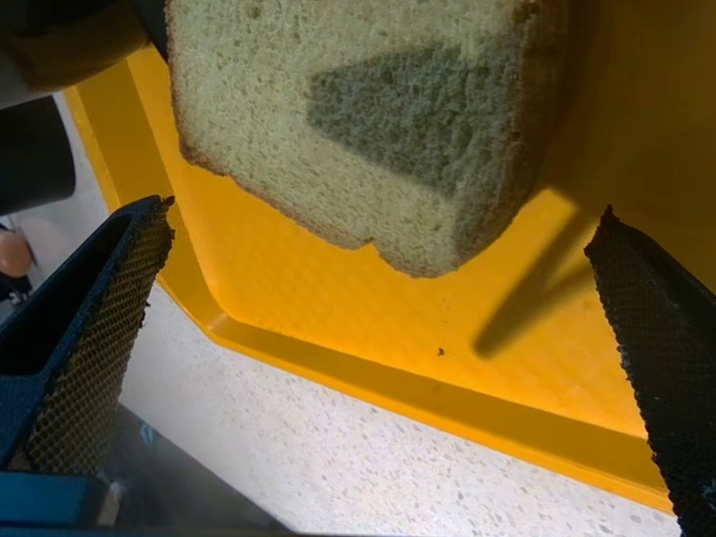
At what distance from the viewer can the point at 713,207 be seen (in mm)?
119

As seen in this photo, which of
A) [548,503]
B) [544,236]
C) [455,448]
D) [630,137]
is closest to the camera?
[630,137]

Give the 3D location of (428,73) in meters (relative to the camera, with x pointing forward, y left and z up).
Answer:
(0.118, -0.015, 0.041)

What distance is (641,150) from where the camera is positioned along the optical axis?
0.409 feet

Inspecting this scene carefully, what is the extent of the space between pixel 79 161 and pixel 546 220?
1.286 ft

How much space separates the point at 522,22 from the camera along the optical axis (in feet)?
0.331

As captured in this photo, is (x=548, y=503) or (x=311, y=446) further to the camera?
(x=311, y=446)

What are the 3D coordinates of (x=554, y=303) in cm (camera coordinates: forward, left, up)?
(15.7, -5.4, -1.0)

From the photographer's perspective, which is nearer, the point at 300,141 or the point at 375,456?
the point at 300,141

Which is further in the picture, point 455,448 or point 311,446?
point 311,446

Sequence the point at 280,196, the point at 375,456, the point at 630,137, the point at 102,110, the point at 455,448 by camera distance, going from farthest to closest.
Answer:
the point at 102,110
the point at 375,456
the point at 455,448
the point at 280,196
the point at 630,137

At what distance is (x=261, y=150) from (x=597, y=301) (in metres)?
0.104

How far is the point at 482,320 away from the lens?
0.584ft

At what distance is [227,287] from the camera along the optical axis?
0.302 m

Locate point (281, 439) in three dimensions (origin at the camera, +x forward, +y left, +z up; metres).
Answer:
(0.334, 0.046, -0.102)

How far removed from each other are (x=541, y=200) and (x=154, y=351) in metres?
0.387

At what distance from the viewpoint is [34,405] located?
0.068 meters

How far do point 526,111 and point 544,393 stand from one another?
9.7 centimetres

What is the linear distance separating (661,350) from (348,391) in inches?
5.84

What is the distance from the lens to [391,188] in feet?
0.455

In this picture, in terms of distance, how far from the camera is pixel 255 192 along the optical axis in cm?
18.0

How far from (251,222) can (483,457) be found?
139 mm

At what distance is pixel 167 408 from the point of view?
49.1 centimetres
